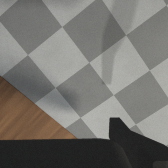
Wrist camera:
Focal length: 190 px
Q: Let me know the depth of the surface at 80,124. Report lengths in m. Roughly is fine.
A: 0.15 meters from the camera.
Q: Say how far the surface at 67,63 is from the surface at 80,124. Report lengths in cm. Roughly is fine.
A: About 5 centimeters apart.
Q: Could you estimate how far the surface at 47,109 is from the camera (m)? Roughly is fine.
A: Somewhere near 0.14 meters.
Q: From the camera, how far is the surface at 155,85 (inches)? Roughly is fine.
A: Estimated at 6 inches.
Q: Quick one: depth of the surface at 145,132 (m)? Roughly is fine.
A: That's 0.15 meters.
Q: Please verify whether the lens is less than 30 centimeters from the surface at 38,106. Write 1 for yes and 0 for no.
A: 1
